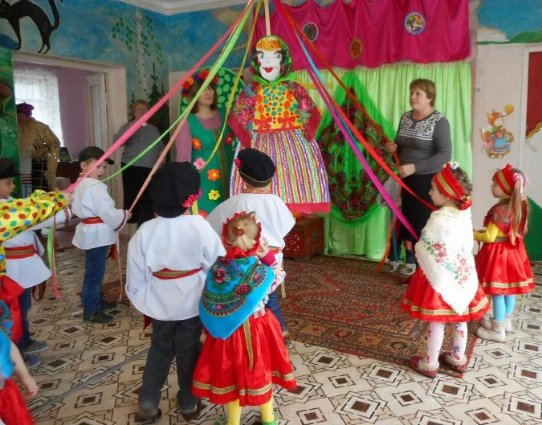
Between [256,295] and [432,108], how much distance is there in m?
2.44

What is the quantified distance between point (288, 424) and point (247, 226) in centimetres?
96

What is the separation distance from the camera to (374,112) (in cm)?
461

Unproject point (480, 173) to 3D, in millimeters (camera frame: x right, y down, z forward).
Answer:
(2027, -373, 4488)

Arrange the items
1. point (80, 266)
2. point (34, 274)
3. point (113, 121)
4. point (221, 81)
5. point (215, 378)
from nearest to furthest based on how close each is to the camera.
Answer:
point (215, 378), point (34, 274), point (221, 81), point (80, 266), point (113, 121)

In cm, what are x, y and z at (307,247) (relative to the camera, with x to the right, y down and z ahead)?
(37, 36, 469)

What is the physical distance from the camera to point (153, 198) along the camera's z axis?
1.92 metres

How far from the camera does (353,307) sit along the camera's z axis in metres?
3.49

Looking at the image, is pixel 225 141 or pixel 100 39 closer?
pixel 225 141

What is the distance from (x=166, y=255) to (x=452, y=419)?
148 centimetres

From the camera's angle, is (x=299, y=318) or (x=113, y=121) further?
(x=113, y=121)

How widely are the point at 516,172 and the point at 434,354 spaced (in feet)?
3.73

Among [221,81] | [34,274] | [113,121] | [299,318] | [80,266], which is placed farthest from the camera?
[113,121]

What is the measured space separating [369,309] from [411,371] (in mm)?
916

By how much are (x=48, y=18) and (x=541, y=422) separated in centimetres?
534

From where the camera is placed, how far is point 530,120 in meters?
4.30

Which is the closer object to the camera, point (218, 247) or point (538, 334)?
point (218, 247)

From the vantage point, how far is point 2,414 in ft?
4.60

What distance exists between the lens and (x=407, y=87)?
4.40 metres

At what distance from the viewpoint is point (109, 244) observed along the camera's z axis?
10.2 feet

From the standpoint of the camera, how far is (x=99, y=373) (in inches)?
102

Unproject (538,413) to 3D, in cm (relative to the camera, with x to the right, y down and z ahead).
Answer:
(123, 93, 214)

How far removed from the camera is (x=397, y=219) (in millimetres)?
4246
